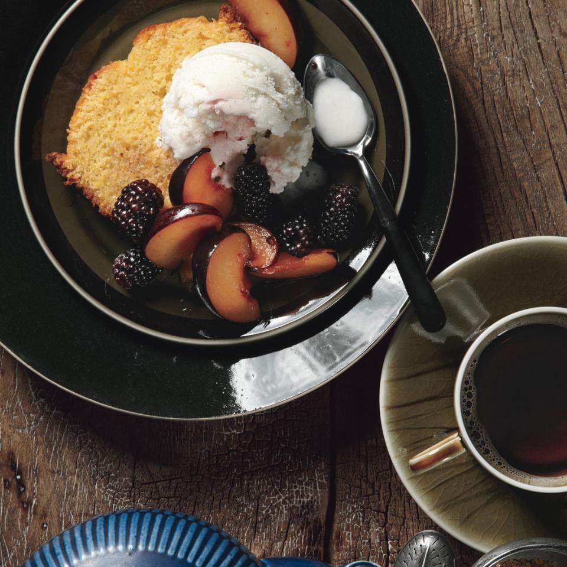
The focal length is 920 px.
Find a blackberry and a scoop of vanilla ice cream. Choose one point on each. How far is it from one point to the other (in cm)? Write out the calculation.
Blackberry: pixel (339, 215), depth ≈ 42.3 cm
Scoop of vanilla ice cream: pixel (238, 112), depth ≈ 40.9 cm
Offset in the image plane ≈ 6.4 cm
Depth offset = 42.3 - 40.9 = 1.4 cm
Distance = sqrt(offset in the image plane^2 + depth offset^2) = sqrt(6.4^2 + 1.4^2) = 6.6 cm
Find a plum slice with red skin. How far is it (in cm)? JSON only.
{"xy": [226, 275], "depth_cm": 41.9}
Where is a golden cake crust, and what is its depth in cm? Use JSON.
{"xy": [134, 110], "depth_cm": 43.9}
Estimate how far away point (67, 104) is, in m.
0.440
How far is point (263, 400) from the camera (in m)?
0.424
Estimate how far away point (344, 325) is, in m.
0.423
